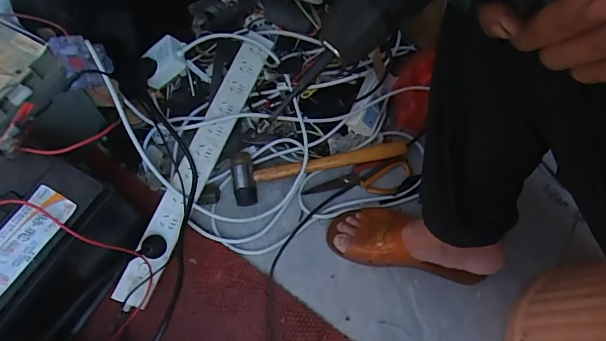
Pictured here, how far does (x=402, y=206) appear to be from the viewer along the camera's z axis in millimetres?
730

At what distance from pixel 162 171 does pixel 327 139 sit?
11.89 inches

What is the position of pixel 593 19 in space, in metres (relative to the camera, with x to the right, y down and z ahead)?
(0.140, -0.072, 0.189)

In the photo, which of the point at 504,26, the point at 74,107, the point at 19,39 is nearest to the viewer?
the point at 504,26

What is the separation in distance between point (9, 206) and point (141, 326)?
252mm

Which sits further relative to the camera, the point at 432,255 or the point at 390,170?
the point at 390,170

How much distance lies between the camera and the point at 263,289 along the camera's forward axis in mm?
653

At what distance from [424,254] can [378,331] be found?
147 millimetres

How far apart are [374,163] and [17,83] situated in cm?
56.1

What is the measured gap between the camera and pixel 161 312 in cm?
63.4

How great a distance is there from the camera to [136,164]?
2.380 feet

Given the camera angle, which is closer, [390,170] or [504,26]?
[504,26]

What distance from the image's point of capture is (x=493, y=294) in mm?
668

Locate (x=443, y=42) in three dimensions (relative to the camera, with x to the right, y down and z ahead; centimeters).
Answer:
(12.6, -11.5, 35.7)

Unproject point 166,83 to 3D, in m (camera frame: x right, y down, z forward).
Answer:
(-0.248, -0.158, 0.741)

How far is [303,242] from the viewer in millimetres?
694

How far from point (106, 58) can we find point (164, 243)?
0.30 meters

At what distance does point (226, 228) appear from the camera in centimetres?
68.7

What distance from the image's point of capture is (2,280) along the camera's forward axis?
0.46 meters

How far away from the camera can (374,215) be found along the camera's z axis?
685mm

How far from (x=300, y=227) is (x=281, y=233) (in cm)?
3.5

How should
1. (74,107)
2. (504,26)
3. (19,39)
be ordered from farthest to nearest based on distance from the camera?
(74,107) → (19,39) → (504,26)

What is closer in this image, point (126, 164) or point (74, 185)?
point (74, 185)
